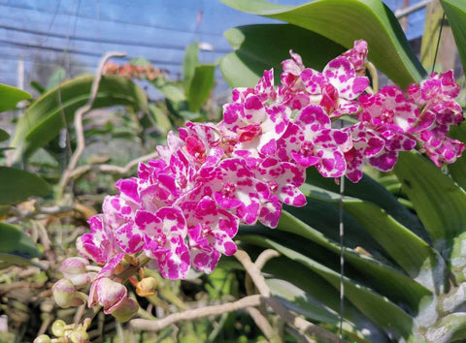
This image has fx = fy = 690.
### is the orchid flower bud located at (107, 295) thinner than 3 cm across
Yes

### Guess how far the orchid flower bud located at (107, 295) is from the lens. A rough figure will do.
Around 33 cm

